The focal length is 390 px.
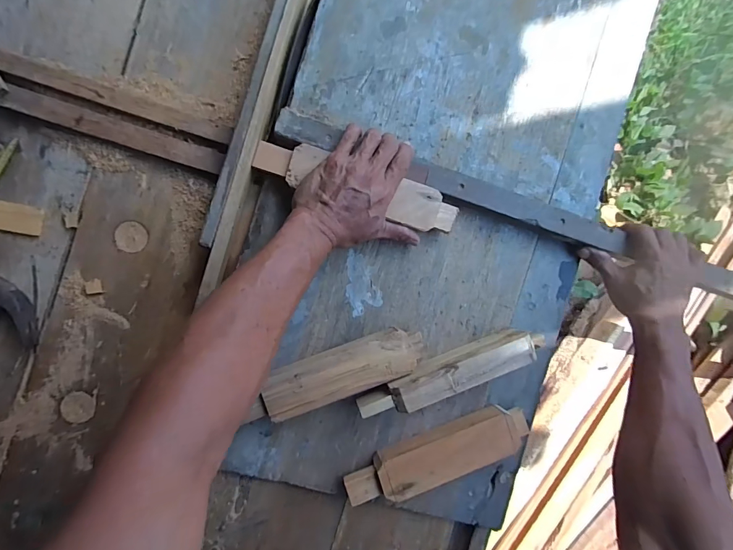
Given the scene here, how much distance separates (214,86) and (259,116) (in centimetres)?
8.7

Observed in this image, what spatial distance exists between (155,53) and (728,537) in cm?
71.1

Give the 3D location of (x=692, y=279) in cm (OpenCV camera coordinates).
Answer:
(39.4, 0.6, 46.8)

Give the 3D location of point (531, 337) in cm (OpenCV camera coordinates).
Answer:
(19.0, 7.2, 44.6)

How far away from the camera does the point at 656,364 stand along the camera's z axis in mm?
421

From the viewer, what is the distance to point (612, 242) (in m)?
0.48

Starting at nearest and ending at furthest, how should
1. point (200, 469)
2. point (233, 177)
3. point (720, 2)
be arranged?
1. point (200, 469)
2. point (233, 177)
3. point (720, 2)

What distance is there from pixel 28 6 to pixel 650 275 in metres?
0.75

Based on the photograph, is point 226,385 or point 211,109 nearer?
point 226,385

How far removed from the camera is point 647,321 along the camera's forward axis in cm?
44.6

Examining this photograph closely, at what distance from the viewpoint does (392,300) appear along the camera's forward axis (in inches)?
18.42

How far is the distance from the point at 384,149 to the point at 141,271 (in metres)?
0.30

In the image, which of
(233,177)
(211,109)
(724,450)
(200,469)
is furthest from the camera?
(724,450)

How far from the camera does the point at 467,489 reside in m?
0.49

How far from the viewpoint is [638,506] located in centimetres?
35.9

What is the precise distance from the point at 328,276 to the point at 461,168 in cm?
21.0

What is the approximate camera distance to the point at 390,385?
1.402 feet

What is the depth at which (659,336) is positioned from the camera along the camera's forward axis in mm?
437

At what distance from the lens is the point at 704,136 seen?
3.346 ft

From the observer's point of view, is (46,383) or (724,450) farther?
(724,450)

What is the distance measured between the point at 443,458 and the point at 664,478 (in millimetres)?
206

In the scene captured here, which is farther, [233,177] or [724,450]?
[724,450]

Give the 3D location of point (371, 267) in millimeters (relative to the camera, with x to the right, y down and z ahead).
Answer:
(6, -9, 462)
